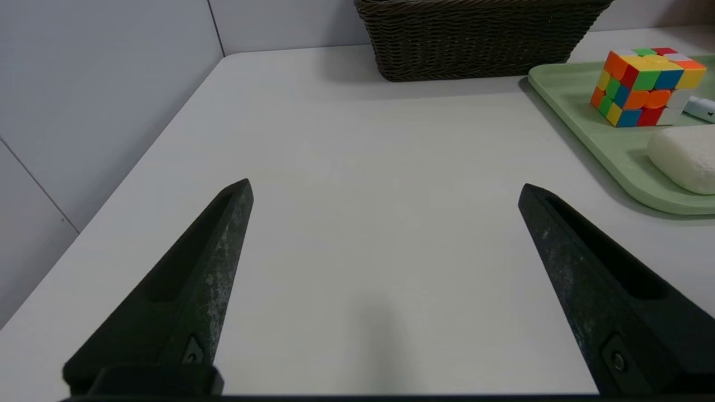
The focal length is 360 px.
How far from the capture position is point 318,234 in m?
0.265

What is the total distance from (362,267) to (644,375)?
0.586 feet

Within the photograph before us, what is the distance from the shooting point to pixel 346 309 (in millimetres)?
216

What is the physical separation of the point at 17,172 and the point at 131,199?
0.252 ft

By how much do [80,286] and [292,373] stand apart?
6.65 inches

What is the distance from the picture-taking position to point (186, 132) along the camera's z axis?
401mm

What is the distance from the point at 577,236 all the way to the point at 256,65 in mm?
550

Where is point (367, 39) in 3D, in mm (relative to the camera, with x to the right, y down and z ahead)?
(18, -269, 588)

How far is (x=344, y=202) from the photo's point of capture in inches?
11.43

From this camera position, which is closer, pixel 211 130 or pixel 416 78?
pixel 211 130

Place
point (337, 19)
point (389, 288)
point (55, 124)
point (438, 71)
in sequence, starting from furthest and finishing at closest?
point (337, 19) > point (438, 71) > point (55, 124) > point (389, 288)

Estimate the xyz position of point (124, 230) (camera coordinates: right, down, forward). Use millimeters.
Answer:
(-184, 22, 284)

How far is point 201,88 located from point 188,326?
49.4 cm

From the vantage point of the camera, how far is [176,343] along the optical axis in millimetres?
68

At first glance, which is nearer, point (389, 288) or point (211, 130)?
point (389, 288)

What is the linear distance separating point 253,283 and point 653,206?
0.287 m

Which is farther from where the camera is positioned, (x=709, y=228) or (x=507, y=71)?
(x=507, y=71)

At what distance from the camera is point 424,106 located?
0.408m

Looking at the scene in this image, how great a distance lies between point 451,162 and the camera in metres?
0.321

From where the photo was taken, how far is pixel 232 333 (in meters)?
0.209

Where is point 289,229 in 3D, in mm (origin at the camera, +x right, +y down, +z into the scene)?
(-51, 20, 271)

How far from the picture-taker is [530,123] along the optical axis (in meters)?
0.363

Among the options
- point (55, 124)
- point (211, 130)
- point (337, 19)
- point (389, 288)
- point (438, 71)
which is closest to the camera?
point (389, 288)
